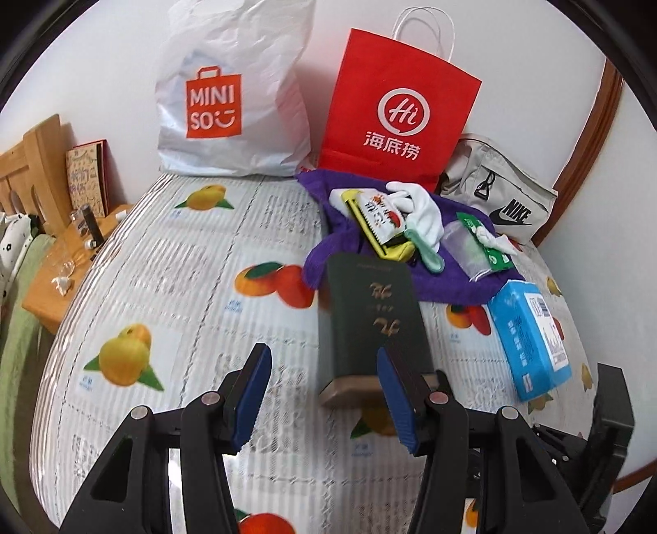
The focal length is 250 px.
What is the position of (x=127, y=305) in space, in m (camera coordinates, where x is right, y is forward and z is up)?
(-0.198, 0.197, -0.020)

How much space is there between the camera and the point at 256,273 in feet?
0.85

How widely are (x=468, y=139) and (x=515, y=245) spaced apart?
276mm

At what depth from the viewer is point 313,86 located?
36.3 cm

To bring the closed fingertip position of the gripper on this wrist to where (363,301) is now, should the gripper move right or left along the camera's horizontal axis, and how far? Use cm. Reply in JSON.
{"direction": "right", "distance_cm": 3.0}

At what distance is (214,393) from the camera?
0.08 metres

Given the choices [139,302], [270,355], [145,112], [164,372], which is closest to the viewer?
[270,355]

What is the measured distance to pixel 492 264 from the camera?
0.32m

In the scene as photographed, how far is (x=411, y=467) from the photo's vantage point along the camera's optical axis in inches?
6.62

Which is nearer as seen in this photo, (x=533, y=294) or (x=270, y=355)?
(x=270, y=355)

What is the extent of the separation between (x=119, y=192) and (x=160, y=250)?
51.4cm

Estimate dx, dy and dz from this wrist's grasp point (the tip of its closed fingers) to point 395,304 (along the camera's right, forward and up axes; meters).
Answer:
(0.057, 0.064, 0.020)

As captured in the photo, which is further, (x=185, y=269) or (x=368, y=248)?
(x=368, y=248)

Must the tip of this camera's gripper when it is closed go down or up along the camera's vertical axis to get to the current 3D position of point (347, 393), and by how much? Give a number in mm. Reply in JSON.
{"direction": "down", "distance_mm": 34}

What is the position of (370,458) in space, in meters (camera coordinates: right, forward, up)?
(0.037, 0.170, -0.142)

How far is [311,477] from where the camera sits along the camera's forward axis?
0.15 m

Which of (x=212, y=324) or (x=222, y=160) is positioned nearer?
(x=212, y=324)

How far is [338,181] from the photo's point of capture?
1.188 feet

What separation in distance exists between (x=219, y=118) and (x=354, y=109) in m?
0.20

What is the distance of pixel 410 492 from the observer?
0.15 meters

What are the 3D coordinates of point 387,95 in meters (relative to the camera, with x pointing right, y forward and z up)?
(0.097, 0.299, 0.292)

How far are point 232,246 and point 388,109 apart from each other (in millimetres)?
313

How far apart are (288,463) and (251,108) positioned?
375 millimetres

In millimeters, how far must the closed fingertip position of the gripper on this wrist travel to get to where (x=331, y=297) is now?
67

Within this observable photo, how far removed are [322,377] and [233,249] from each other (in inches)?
6.74

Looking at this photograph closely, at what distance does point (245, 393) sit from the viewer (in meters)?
0.08

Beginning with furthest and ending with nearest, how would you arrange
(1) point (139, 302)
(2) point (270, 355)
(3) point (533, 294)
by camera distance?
1. (3) point (533, 294)
2. (1) point (139, 302)
3. (2) point (270, 355)
